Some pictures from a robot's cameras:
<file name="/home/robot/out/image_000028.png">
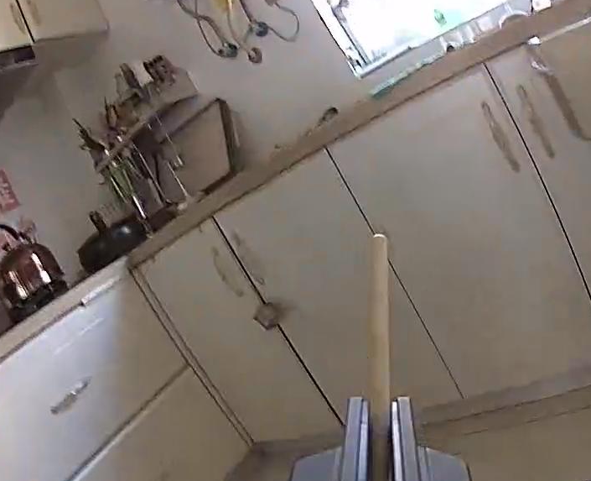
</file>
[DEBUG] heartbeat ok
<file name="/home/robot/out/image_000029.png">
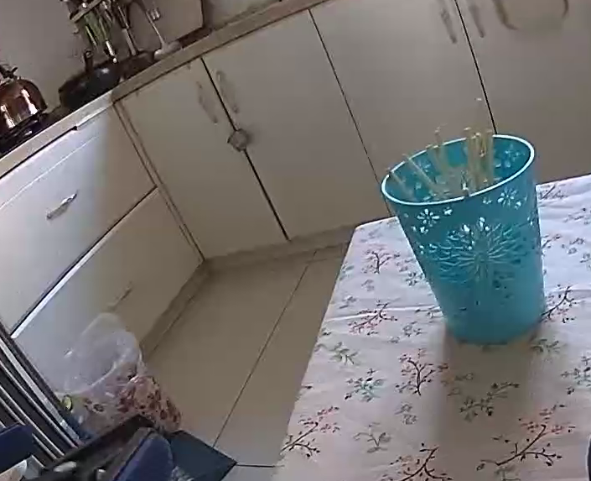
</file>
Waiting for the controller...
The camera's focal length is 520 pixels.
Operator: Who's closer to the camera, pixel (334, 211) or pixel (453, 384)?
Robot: Pixel (453, 384)
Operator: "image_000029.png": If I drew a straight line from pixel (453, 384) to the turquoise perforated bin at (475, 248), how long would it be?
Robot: 123 mm
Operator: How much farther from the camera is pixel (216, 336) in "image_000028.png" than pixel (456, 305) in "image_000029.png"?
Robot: 993 mm
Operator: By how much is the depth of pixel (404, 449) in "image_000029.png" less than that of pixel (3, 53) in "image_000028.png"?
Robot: 1037 mm
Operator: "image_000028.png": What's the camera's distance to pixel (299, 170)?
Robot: 1115 mm
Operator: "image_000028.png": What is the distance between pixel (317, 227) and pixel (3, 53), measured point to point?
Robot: 1209 mm
